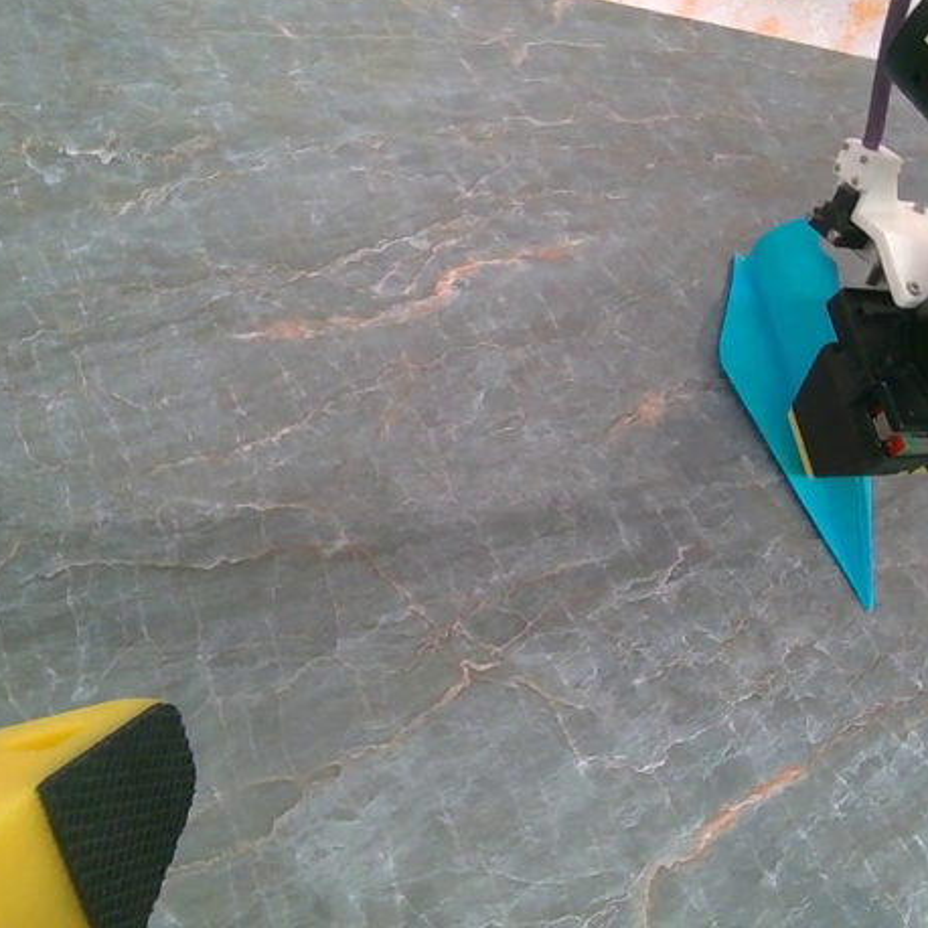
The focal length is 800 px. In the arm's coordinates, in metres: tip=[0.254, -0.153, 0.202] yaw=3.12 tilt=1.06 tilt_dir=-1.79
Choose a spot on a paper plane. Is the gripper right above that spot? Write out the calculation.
Paper plane: at (781, 341)
Going straight down, the gripper lands at: (377, 873)
Error right in the picture ~ 0.160 m
Error up in the picture ~ 0.231 m
Picture right, in the arm's axes = (cos(yaw), sin(yaw)) = (cos(3.12), sin(3.12)) = (-1.000, 0.022)
Picture up, in the arm's axes = (-sin(yaw), cos(yaw)) = (-0.022, -1.000)
Move = error right * picture right + error up * picture up = 0.160 * (-1.000, 0.022) + 0.231 * (-0.022, -1.000) = (-0.165, -0.227) m
Goal = tip + move = (0.254, -0.153) + (-0.165, -0.227) = (0.089, -0.380) m
Length of the move = sqrt((-0.165)**2 + (-0.227)**2) = 0.281 m
Lined up (within 0.02 m)? 0.281 >= 0.02, so no
